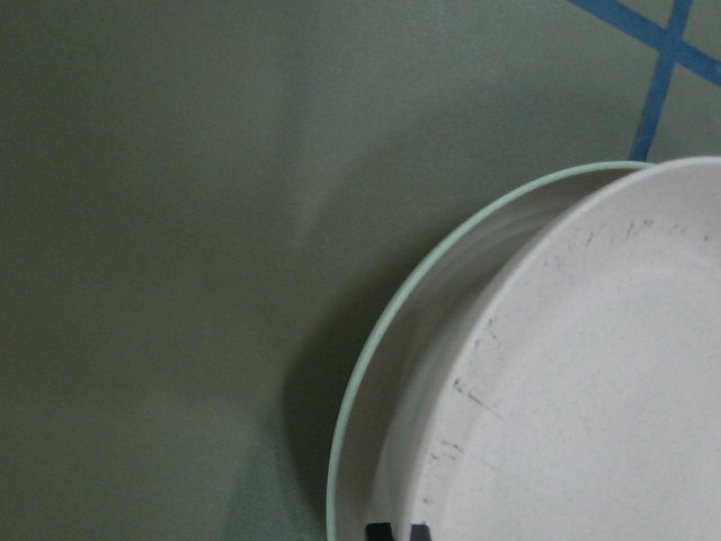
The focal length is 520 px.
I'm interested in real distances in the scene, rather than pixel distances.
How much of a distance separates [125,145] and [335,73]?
0.239 feet

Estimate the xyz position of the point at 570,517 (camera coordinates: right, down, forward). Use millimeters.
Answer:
(73, 85, 181)

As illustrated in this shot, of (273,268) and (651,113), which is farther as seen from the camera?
(651,113)

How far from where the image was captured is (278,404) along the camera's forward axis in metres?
0.187

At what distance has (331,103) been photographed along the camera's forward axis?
18.1 cm

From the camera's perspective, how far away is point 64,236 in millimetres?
160

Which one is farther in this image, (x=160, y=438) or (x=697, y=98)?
(x=697, y=98)

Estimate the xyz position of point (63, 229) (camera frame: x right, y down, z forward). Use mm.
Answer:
(-91, -14, 160)

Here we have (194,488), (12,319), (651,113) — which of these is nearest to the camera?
(12,319)

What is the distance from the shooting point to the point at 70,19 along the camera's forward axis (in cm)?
15.5

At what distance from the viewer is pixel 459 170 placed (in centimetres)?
19.8

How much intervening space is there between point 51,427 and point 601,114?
233 mm

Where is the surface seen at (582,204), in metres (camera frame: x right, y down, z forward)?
(0.065, -0.020, 0.153)

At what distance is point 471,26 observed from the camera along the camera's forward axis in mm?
194

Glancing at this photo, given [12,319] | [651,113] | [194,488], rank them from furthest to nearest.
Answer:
[651,113] > [194,488] > [12,319]

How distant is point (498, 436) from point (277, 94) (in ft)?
0.442

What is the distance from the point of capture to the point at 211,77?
169 mm

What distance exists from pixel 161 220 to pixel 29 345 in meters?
0.055

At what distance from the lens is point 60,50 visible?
15.5 cm

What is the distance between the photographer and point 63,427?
0.166m

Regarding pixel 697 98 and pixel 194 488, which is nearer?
pixel 194 488

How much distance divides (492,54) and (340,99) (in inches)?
2.47

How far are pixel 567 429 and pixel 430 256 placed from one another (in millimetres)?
78
